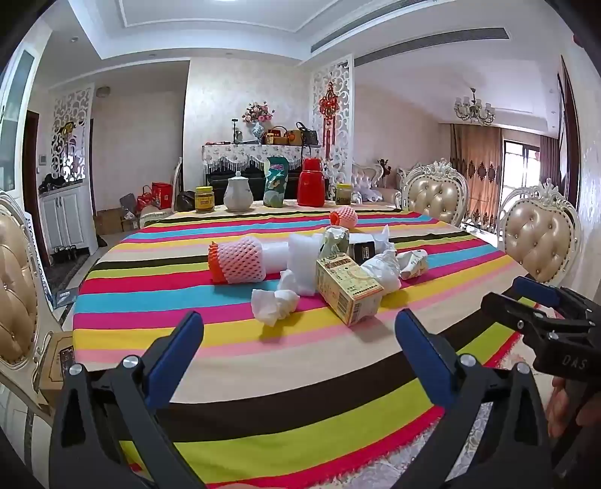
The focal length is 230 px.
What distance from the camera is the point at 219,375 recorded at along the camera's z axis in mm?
205

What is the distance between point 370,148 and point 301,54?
2076 millimetres

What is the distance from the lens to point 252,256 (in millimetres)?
370

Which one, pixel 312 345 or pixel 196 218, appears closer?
pixel 312 345

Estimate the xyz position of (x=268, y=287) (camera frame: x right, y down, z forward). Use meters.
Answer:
(-0.055, 0.069, 0.394)

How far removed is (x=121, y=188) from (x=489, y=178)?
7.45 metres

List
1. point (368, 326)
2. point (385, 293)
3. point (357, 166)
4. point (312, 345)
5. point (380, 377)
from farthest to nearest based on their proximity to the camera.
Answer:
point (357, 166) > point (385, 293) > point (368, 326) > point (312, 345) > point (380, 377)

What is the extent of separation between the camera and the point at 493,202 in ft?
12.58

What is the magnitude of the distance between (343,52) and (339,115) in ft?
2.91

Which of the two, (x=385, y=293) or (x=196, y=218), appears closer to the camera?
(x=385, y=293)

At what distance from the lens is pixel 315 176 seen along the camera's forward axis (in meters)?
1.08

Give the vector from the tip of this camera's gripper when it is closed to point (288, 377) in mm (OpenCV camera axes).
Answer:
(-12, 99, 82)

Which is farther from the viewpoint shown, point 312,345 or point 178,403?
point 312,345

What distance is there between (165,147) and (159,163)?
0.900ft

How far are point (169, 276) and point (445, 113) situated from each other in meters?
5.71

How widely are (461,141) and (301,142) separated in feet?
14.61

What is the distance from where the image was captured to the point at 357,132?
3.57 metres

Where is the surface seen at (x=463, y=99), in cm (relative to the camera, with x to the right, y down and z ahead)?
(272.8, -247.9, 252.6)

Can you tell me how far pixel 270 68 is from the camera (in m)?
2.55

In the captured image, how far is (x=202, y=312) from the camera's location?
30.9cm

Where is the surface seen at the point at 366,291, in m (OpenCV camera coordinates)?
(0.086, 0.056, 0.287)

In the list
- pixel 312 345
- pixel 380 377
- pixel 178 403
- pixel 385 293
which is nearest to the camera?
pixel 178 403

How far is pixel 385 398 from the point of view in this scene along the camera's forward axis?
0.18 m

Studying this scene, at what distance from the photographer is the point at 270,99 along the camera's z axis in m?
2.72

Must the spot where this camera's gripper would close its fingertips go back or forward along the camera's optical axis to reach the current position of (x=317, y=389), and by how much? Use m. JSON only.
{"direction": "forward", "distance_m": 0.067}

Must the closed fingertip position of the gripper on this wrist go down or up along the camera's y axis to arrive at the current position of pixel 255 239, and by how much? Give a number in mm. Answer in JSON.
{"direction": "up", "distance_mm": 49}

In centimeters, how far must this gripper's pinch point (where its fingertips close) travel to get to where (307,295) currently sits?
24.3
